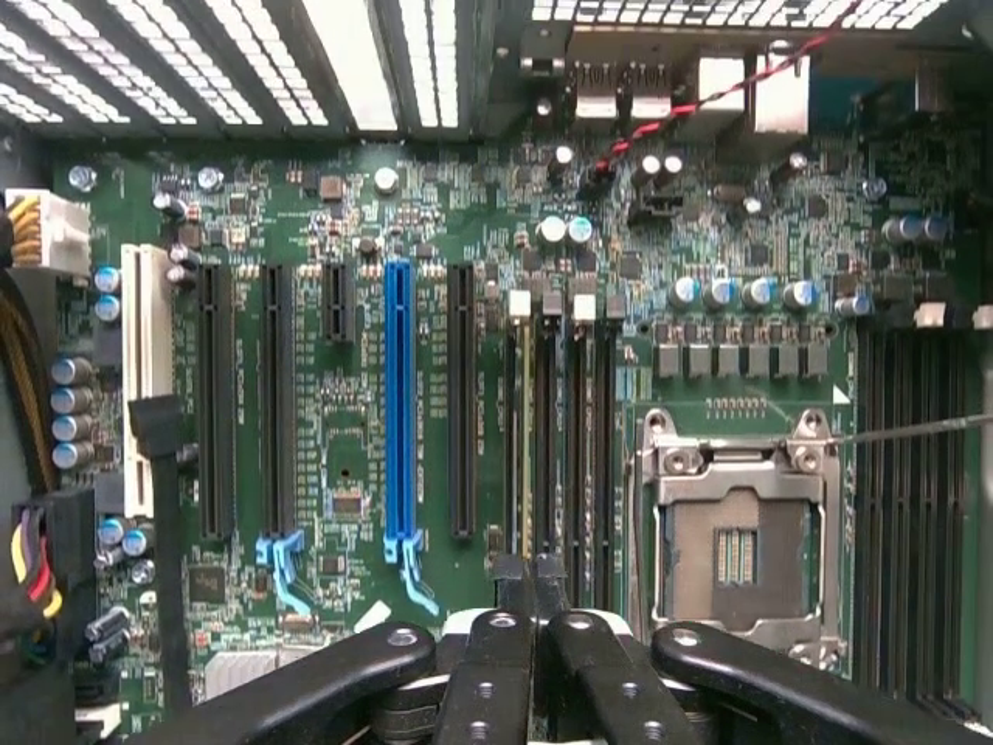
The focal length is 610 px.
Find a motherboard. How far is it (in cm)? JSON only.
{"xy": [439, 360], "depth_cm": 21.2}
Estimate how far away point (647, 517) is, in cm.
21.4
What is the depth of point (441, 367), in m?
0.21
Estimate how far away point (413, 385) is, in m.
0.21
